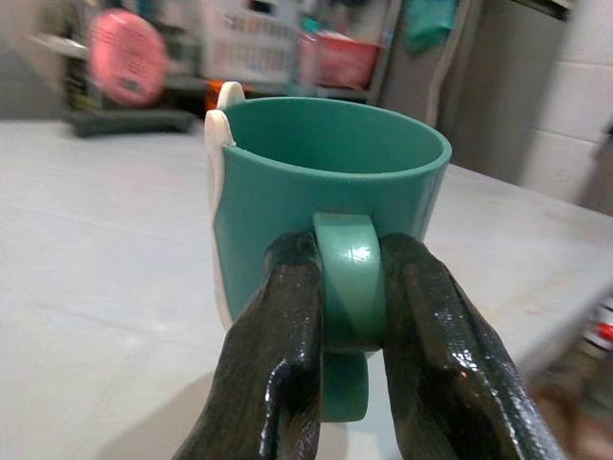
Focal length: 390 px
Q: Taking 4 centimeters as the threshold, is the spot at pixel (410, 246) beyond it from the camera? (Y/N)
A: Y
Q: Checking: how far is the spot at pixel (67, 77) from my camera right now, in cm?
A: 80.2
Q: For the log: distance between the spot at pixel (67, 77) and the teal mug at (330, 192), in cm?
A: 91.7
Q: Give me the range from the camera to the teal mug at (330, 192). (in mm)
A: 94
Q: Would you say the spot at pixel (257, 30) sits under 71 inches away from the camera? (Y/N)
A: Y
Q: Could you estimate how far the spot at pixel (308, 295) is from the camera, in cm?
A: 6.8
